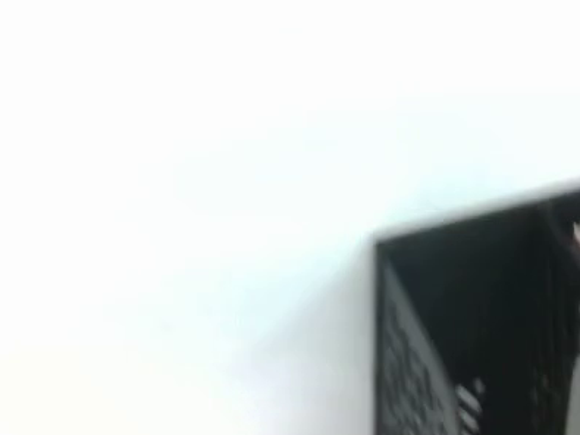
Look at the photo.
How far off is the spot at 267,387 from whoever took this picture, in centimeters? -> 50 cm.
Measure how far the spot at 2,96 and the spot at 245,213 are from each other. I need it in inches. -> 5 in.
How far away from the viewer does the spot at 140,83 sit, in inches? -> 15 in.
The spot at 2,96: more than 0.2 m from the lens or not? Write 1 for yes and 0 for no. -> 1
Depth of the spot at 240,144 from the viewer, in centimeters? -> 41 cm.
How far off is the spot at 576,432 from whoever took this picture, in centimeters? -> 11 cm.
